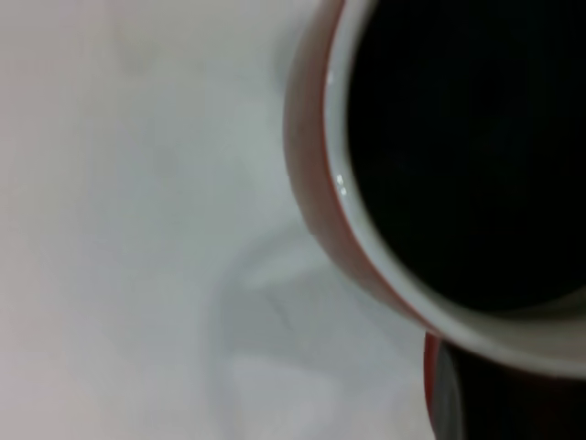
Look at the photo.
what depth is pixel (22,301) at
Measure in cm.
19.3
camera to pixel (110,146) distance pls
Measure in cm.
18.4
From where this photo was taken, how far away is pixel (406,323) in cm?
19.6
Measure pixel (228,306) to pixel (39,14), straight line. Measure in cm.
11.2
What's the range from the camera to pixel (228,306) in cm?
19.5
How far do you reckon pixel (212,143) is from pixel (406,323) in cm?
9.1
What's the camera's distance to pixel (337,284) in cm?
19.4
